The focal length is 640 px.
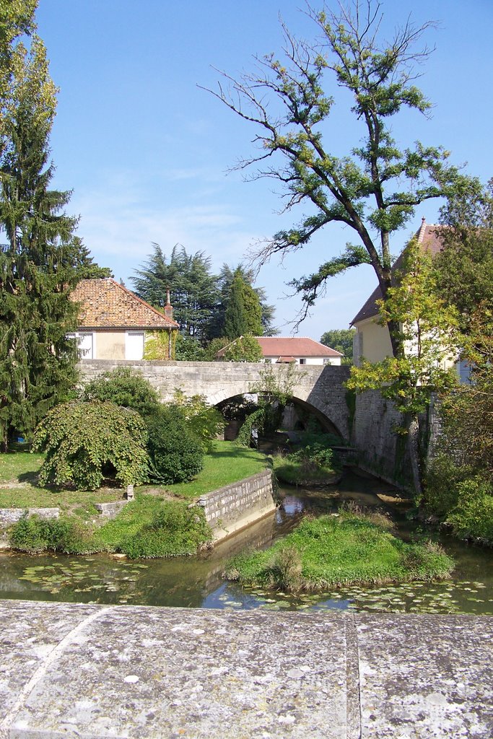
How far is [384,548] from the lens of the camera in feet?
38.9

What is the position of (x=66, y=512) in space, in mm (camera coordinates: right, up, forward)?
(-3663, -2920, 12961)

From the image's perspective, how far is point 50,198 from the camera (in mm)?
20125

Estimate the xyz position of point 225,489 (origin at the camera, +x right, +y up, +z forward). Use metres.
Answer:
(-0.49, -2.81, 14.88)

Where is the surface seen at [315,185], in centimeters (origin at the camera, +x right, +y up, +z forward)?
(194, 522, 1802)

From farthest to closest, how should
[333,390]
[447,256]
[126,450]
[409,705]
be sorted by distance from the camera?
[333,390] > [447,256] > [126,450] > [409,705]

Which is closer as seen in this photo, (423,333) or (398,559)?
(398,559)

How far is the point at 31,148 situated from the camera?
1981cm

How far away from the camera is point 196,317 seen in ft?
159

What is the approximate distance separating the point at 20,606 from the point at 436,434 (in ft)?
51.8

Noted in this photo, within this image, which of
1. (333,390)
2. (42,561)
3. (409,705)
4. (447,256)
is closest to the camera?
(409,705)

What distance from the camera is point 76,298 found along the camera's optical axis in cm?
2922

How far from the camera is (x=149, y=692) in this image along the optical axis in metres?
1.81

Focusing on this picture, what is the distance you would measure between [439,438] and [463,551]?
144 inches

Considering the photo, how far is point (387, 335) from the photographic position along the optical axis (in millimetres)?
24641

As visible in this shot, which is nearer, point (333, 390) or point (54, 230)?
point (54, 230)

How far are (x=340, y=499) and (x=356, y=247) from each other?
7.47m

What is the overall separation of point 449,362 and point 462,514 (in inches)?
419

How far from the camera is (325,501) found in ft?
62.2

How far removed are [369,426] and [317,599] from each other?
50.9 ft

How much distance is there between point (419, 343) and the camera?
15.5m

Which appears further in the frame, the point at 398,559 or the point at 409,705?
the point at 398,559

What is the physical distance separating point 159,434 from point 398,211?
880 cm
